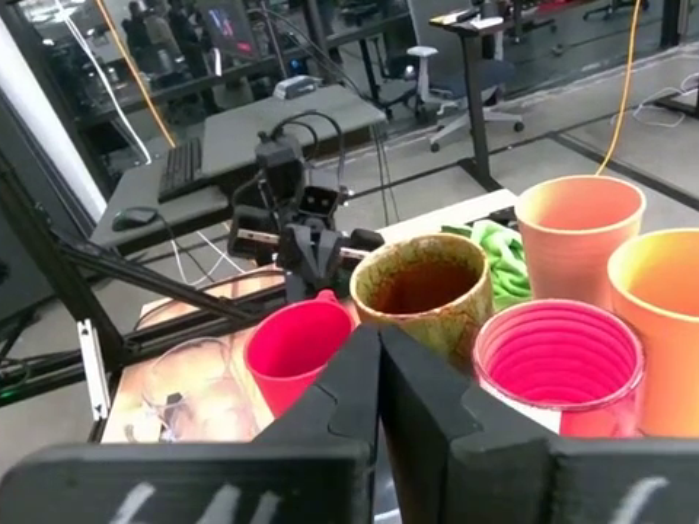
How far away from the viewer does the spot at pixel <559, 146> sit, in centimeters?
310.2
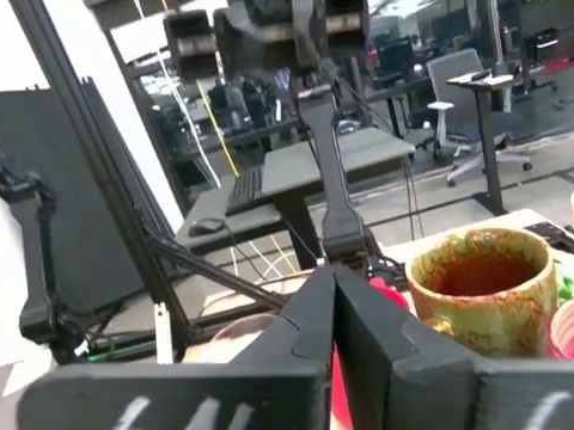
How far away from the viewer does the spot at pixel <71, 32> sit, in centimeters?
339.7
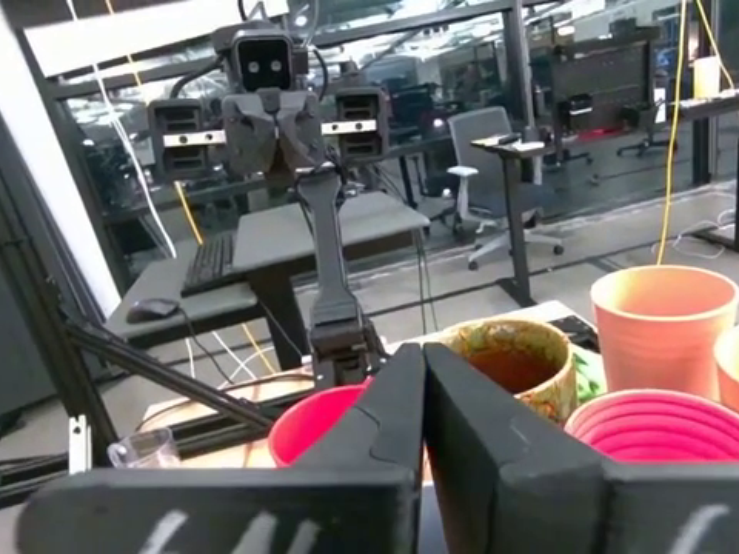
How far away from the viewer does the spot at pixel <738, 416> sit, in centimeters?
22.7
